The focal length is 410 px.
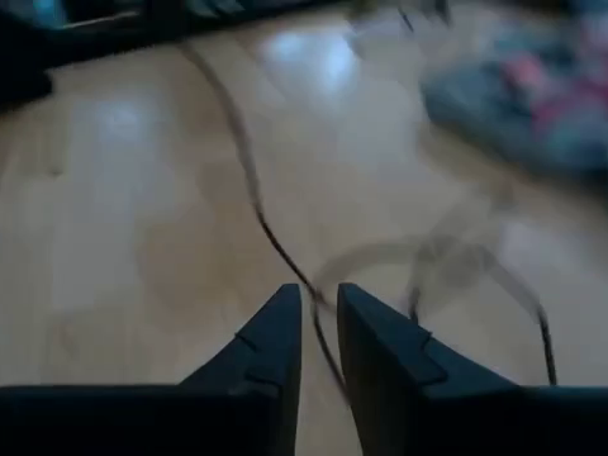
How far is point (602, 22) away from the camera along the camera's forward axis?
0.33 meters

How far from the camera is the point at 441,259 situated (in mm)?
195

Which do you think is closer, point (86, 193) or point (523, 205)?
point (523, 205)

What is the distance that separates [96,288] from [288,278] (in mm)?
93

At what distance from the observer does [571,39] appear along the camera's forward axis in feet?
1.06

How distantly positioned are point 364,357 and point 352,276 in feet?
0.36

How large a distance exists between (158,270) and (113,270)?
24mm

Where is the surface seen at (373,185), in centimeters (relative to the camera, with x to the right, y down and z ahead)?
(3.9, -2.4, 24.0)

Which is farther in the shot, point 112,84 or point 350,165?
point 112,84

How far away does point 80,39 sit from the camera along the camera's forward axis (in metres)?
0.44

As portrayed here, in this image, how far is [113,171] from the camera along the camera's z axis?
0.888ft

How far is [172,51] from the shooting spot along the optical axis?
0.45m

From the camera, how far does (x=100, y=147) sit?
29.6 cm

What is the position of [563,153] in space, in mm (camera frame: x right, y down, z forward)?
(127, -37, 210)

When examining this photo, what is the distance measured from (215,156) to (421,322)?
17.3 cm

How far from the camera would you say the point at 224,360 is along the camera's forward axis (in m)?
0.06

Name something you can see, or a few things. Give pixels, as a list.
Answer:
- cord [252, 190]

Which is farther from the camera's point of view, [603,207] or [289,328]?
[603,207]
